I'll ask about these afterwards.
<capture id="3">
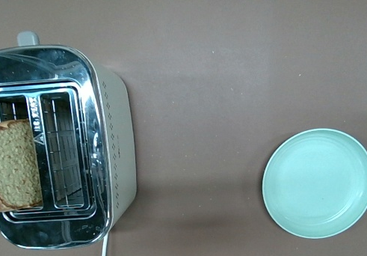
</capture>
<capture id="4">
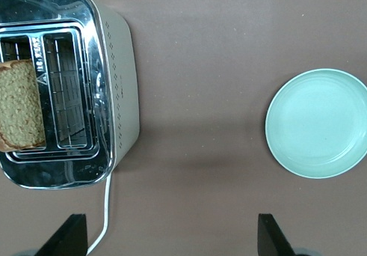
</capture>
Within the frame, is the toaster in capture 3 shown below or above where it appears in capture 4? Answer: Below.
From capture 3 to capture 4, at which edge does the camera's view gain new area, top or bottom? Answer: Bottom.
